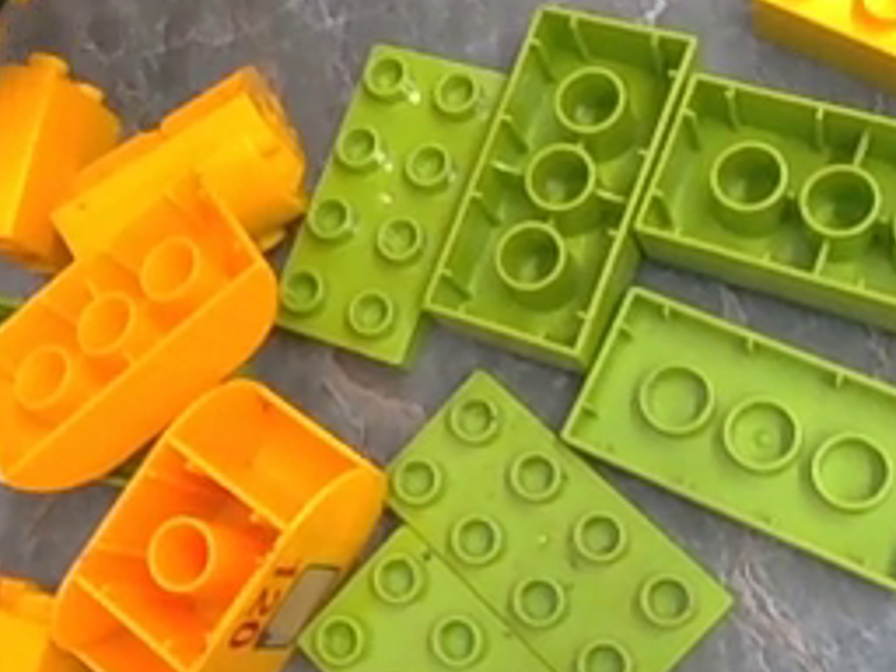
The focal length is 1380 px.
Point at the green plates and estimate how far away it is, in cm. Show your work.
Location: (586, 600)
Edge pixels: (421, 434), (675, 664)
Apparent size = √((675 - 421)² + (664 - 434)²) = 343 px
Real size ≈ 6.2 cm
Depth = focal length · real size / apparent size = 1380 · 6.2 / 343 = 24.9 cm
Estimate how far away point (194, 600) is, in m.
0.246
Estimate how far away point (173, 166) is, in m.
0.273
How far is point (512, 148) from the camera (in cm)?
27.1
